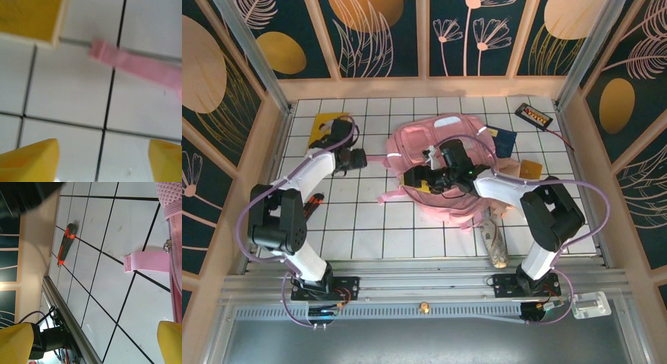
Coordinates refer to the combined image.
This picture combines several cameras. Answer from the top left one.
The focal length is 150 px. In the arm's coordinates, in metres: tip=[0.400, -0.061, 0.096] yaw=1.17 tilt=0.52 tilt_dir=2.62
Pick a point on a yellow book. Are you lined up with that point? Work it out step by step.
Yellow book: pixel (22, 19)
Going straight down, the gripper lands at: (97, 124)
Gap right in the picture: about -0.086 m
Gap up in the picture: about 0.121 m
Picture right, in the arm's axes = (cos(yaw), sin(yaw)) = (cos(1.17), sin(1.17)) = (0.390, 0.921)
Picture up, in the arm's axes = (-sin(yaw), cos(yaw)) = (-0.921, 0.390)
Move = gap right * picture right + gap up * picture up = -0.086 * (0.390, 0.921) + 0.121 * (-0.921, 0.390) = (-0.145, -0.032) m
Goal = tip + move = (0.400, -0.061) + (-0.145, -0.032) = (0.255, -0.093) m
Length of the move = sqrt((-0.145)^2 + (-0.032)^2) = 0.148 m
Lined up (within 0.02 m)? 0.148 >= 0.02, so no
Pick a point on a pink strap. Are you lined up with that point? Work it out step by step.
Pink strap: pixel (143, 70)
Going straight down, the gripper lands at: (97, 124)
Gap right in the picture: about 0.056 m
Gap up in the picture: about 0.066 m
Picture right, in the arm's axes = (cos(yaw), sin(yaw)) = (cos(1.17), sin(1.17)) = (0.390, 0.921)
Picture up, in the arm's axes = (-sin(yaw), cos(yaw)) = (-0.921, 0.390)
Move = gap right * picture right + gap up * picture up = 0.056 * (0.390, 0.921) + 0.066 * (-0.921, 0.390) = (-0.039, 0.077) m
Goal = tip + move = (0.400, -0.061) + (-0.039, 0.077) = (0.361, 0.016) m
Length of the move = sqrt((-0.039)^2 + 0.077^2) = 0.086 m
Lined up (within 0.02 m)? 0.086 >= 0.02, so no
